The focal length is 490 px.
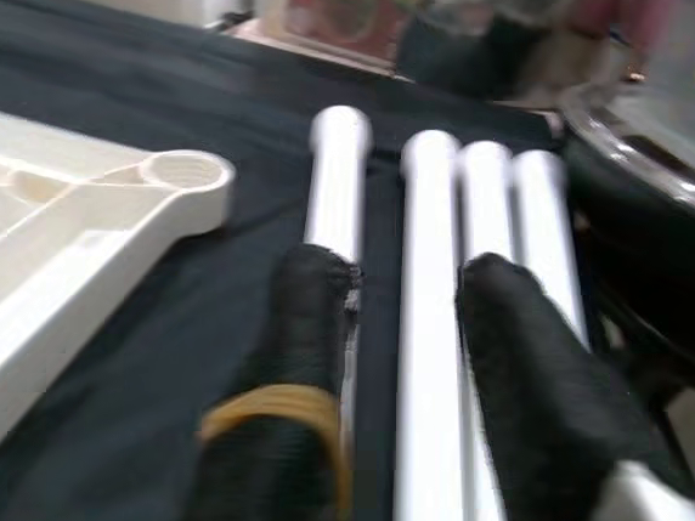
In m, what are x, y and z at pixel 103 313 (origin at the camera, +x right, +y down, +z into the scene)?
(-0.117, 0.026, 0.238)

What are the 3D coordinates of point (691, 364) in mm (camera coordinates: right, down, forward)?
(243, 74, 341)

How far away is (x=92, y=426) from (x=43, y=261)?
0.361 ft

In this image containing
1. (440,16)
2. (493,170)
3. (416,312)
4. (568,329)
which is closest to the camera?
(568,329)

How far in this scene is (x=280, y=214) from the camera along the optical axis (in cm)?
35.0

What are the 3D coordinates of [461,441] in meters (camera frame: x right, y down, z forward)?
(0.047, 0.074, 0.201)

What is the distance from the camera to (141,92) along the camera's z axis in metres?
0.478

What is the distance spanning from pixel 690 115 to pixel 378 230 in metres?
0.275

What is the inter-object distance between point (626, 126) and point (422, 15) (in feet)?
1.172

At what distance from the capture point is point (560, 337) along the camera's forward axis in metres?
0.071

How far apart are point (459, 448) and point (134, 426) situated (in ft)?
0.443

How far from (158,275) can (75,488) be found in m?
0.124

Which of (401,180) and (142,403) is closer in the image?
(142,403)

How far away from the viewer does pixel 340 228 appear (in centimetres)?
30.5

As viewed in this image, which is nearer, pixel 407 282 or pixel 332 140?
pixel 407 282

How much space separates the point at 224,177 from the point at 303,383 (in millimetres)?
271

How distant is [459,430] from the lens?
204 millimetres

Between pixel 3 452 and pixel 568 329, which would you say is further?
pixel 3 452

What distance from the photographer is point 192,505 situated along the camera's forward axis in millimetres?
63

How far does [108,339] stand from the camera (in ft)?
0.793

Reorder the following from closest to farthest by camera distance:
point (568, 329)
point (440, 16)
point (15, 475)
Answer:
1. point (568, 329)
2. point (15, 475)
3. point (440, 16)

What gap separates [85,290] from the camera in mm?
223

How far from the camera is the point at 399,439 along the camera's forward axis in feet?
0.714
